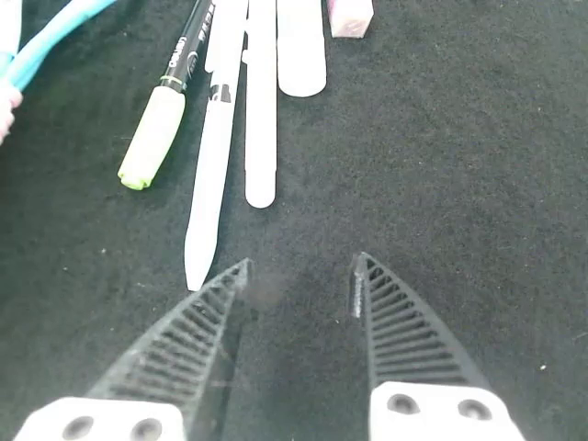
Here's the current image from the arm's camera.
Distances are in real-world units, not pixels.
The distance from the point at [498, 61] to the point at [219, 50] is 0.137 m.
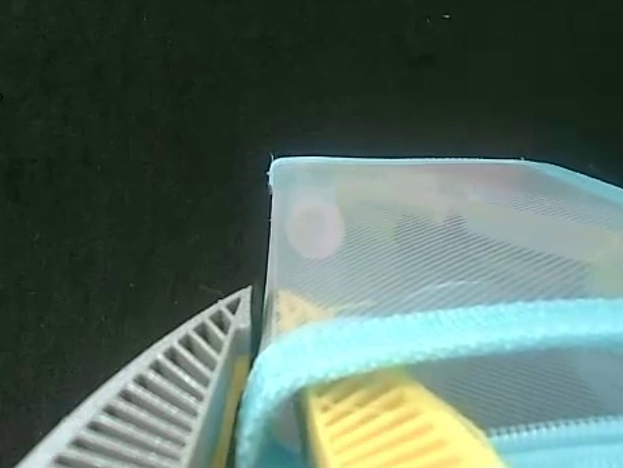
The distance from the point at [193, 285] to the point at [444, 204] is 0.119 m.
